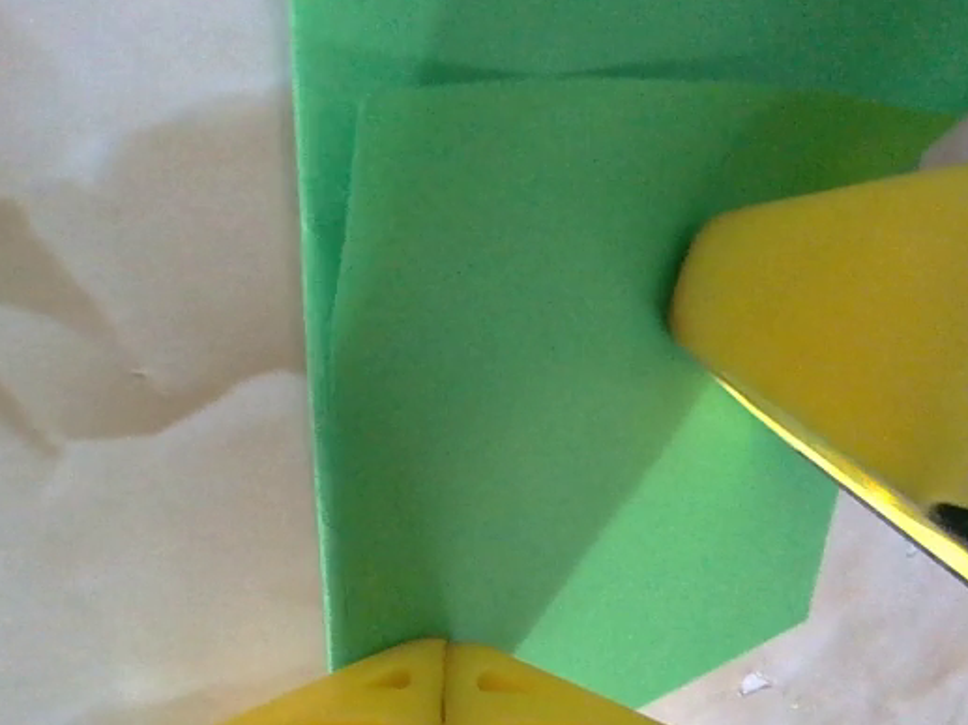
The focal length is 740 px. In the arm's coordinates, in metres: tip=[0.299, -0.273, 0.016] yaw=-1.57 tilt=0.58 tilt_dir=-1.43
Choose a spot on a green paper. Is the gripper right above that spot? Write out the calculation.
Green paper: pixel (551, 491)
Where the gripper would land: (438, 676)
Offset right in the picture ≈ 0.015 m
Offset up in the picture ≈ 0.023 m
Picture right, in the arm's axes = (cos(yaw), sin(yaw)) = (cos(-1.57), sin(-1.57)) = (0.001, -1.000)
Picture up, in the arm's axes = (-sin(yaw), cos(yaw)) = (1.000, 0.001)
Move = offset right * picture right + offset up * picture up = 0.015 * (0.001, -1.000) + 0.023 * (1.000, 0.001) = (0.023, -0.015) m
New position = tip + move = (0.299, -0.273) + (0.023, -0.015) = (0.322, -0.288) m
Distance to move = sqrt(0.023^2 + (-0.015)^2) = 0.027 m
Lined up (within 0.02 m)? 0.027 >= 0.02, so no
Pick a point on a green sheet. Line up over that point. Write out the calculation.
Green sheet: pixel (884, 30)
Where the gripper would land: (438, 676)
Offset right in the picture ≈ 0.064 m
Offset up in the picture ≈ 0.078 m
Picture right, in the arm's axes = (cos(yaw), sin(yaw)) = (cos(-1.57), sin(-1.57)) = (0.001, -1.000)
Picture up, in the arm's axes = (-sin(yaw), cos(yaw)) = (1.000, 0.001)
Move = offset right * picture right + offset up * picture up = 0.064 * (0.001, -1.000) + 0.078 * (1.000, 0.001) = (0.078, -0.064) m
New position = tip + move = (0.299, -0.273) + (0.078, -0.064) = (0.377, -0.337) m
Distance to move = sqrt(0.078^2 + (-0.064)^2) = 0.101 m
Lined up before the move (within 0.02 m)? 0.101 >= 0.02, so no
